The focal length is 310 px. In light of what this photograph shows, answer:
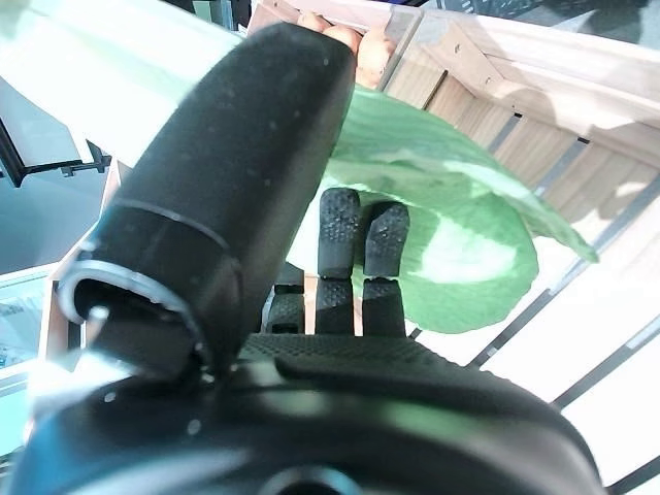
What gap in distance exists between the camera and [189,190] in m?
0.057

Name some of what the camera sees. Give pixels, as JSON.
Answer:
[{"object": "leaf", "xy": [443, 205]}]

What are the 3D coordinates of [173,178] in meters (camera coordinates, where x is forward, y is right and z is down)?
(0.058, -0.024, -0.013)

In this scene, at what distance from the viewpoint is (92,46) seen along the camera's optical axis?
0.135 meters

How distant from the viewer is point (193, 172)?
0.192ft

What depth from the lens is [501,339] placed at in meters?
0.353

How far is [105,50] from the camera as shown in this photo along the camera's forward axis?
0.134 m

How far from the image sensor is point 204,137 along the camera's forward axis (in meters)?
0.062

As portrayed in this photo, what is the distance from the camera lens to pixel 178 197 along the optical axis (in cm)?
5.6

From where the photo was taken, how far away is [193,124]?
2.50 inches
